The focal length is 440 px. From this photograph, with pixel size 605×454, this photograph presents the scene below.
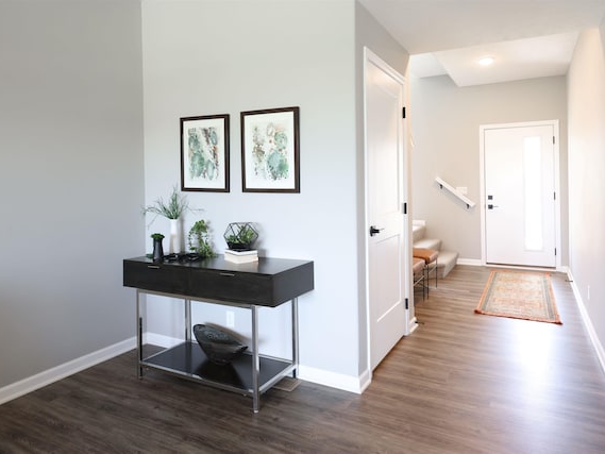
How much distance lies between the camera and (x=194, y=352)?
3135 millimetres

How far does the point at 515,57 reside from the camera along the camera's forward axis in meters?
5.15

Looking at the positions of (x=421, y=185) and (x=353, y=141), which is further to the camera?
(x=421, y=185)

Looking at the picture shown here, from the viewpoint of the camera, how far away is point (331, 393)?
2.66 metres

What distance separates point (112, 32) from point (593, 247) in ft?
13.4

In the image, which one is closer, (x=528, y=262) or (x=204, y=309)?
(x=204, y=309)

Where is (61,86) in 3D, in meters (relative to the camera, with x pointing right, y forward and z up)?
(-1.60, 2.95, 0.93)

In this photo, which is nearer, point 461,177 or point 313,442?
point 313,442

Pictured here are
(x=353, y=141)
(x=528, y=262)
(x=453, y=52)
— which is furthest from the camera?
(x=528, y=262)

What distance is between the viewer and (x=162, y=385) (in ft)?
9.36

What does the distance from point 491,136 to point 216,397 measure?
5.65 m

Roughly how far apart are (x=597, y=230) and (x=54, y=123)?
3.95 metres

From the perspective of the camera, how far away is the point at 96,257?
3.22 metres

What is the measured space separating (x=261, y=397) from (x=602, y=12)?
10.9 ft

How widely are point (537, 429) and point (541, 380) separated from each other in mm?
670

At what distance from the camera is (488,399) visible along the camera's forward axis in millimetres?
2537

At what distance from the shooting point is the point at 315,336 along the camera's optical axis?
9.26 feet

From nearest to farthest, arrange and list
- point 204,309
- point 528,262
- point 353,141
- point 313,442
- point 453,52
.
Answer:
point 313,442, point 353,141, point 204,309, point 453,52, point 528,262

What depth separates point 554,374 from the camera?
9.34 ft

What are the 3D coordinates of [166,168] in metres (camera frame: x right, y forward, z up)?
(-1.06, 3.46, 0.46)

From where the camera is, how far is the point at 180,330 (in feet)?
11.4

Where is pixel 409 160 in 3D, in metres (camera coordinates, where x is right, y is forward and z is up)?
(0.96, 3.88, 0.60)

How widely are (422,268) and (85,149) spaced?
11.2ft
